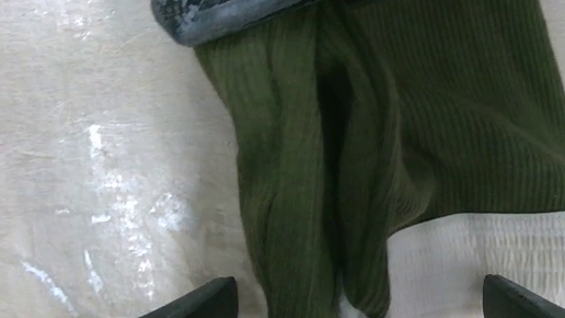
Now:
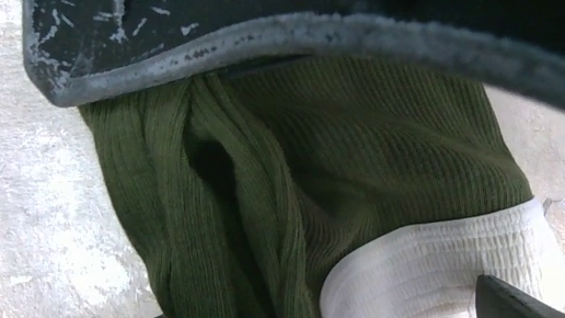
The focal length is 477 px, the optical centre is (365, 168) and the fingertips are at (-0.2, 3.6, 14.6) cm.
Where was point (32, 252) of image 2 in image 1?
[111, 193]
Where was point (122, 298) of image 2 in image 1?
[191, 241]
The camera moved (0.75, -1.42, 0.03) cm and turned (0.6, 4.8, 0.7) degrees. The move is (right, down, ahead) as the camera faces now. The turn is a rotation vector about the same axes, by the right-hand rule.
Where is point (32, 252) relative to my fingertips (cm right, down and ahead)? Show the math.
Match in image 1: (111, 193)
Lens distortion: small
Without the rotation = (111, 193) rotated by (-0.6, -4.8, -0.7) degrees = (57, 203)
Parallax in y = 203 − 252 = -49 px
Pixels from centre = 203 − 168 = 35 px
Depth = (focal length × move down − pixels from centre × move ahead) ÷ parallax = (477 × (-1.42) − 35 × 0.03) ÷ (-49) = (-677.34 − 1.05) ÷ (-49) = -678.39 ÷ (-49) = 13.8 cm
Right of the camera ≈ -9.8 cm
Down from the camera ≈ 2.5 cm
From the fingertips = (right, down, depth) − fingertips = (-9.8, 2.5, 13.8) − (-0.2, 3.6, 14.6) = (-9.6, -1.1, -0.8) cm
If I closed now, would that point be between the fingertips? no
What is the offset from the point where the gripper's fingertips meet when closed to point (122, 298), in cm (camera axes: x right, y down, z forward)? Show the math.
Match in image 1: (191, 241)
Lens distortion: small
Without the rotation = (191, 241) rotated by (-0.6, -4.8, -0.7) degrees = (145, 251)
Parallax in y = 251 − 298 = -47 px
Pixels from centre = 251 − 168 = 83 px
Depth = (focal length × move down − pixels from centre × move ahead) ÷ parallax = (477 × (-1.42) − 83 × 0.03) ÷ (-47) = (-677.34 − 2.49) ÷ (-47) = -679.83 ÷ (-47) = 14.5 cm
Right of the camera = (x − centre x) × depth ÷ focal length = (122 − 365) × 14.5 ÷ 477 = -7.4 cm
Down from the camera = (y − centre y) × depth ÷ focal length = (298 − 168) × 14.5 ÷ 477 = 4.0 cm
From the fingertips = (right, down, depth) − fingertips = (-7.4, 4.0, 14.5) − (-0.2, 3.6, 14.6) = (-7.2, 0.4, -0.1) cm
If I closed now, would that point be between the fingertips? no
